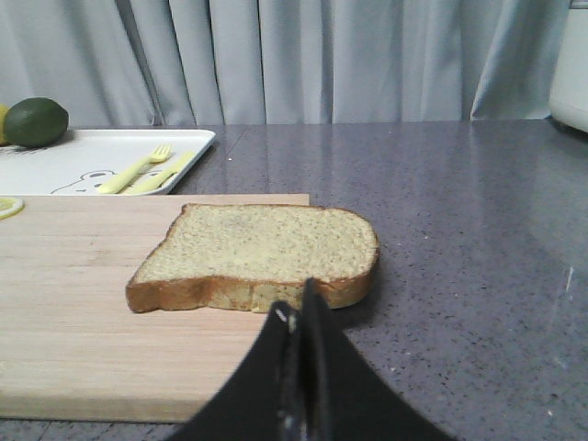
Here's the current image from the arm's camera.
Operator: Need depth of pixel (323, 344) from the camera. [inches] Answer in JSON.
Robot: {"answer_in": 3.5}
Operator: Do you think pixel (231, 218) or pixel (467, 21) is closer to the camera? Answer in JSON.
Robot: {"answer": "pixel (231, 218)"}
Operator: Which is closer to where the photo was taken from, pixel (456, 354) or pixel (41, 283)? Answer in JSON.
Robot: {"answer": "pixel (456, 354)"}
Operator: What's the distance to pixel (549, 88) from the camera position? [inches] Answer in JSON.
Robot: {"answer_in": 27.4}
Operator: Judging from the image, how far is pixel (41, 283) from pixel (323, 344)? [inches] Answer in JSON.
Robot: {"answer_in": 10.1}
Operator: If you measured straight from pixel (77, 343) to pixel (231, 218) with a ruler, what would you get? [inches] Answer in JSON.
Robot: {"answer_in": 5.1}
